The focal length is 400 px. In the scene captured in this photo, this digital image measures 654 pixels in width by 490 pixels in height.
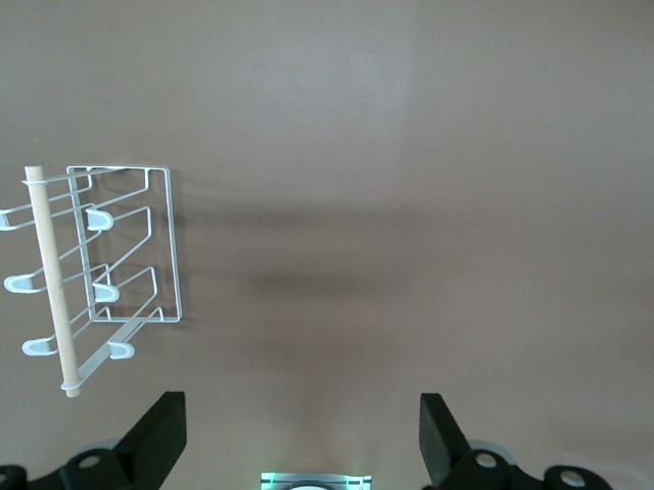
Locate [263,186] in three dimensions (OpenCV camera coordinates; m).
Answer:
(-0.092, -0.086, 0.541)

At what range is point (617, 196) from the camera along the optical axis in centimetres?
55.6

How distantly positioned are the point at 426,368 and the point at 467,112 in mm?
388

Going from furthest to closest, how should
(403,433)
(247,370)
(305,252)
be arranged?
(403,433) → (247,370) → (305,252)

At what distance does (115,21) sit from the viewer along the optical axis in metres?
0.479

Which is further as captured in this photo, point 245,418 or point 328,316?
point 245,418

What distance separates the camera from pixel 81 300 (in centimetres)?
58.1

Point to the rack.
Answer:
(56, 286)

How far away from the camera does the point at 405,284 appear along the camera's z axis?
0.589 meters

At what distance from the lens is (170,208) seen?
546 mm

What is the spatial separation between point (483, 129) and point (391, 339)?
1.090 feet

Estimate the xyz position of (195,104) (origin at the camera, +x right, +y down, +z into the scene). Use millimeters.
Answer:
(-174, -187, 509)

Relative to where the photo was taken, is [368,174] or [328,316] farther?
[328,316]

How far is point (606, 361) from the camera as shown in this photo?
2.090 ft

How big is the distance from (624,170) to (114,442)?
35.19 inches

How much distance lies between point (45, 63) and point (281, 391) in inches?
22.03

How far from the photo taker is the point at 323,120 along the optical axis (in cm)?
51.8

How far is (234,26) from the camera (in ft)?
1.584
